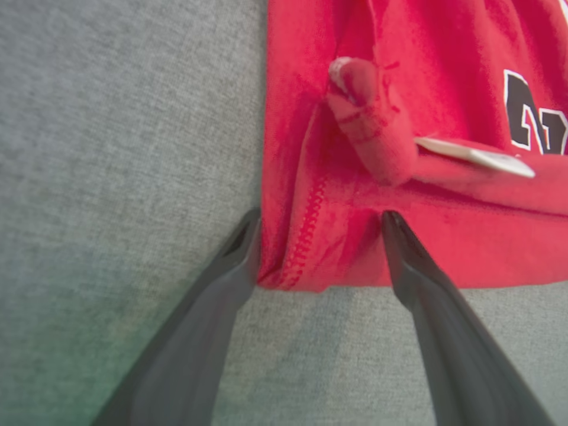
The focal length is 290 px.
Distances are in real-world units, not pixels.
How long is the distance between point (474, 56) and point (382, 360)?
0.465 ft

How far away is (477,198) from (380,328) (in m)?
0.072

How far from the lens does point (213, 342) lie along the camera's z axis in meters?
0.068

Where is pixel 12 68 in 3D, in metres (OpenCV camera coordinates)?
(-0.064, -0.034, 0.070)

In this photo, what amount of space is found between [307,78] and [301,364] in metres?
0.098

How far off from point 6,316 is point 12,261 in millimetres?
13

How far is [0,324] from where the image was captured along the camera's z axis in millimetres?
70

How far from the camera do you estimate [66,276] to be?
75 millimetres

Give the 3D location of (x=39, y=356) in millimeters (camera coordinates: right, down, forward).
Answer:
(-59, 35, 74)

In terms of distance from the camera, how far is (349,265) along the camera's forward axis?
3.93 inches

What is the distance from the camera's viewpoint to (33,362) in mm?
73

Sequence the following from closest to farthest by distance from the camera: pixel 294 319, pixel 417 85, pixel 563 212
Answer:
pixel 294 319
pixel 417 85
pixel 563 212

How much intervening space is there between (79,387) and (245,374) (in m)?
0.044

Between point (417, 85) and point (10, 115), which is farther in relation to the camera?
point (417, 85)

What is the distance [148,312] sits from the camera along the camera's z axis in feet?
0.268

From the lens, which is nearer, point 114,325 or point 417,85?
point 114,325

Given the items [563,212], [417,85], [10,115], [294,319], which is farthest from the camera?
[563,212]

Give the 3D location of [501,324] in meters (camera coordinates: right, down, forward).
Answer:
(0.115, 0.059, 0.140)

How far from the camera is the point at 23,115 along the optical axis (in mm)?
71

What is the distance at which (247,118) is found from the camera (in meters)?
0.090

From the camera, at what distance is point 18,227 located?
7.1cm

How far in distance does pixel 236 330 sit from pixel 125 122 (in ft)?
0.219
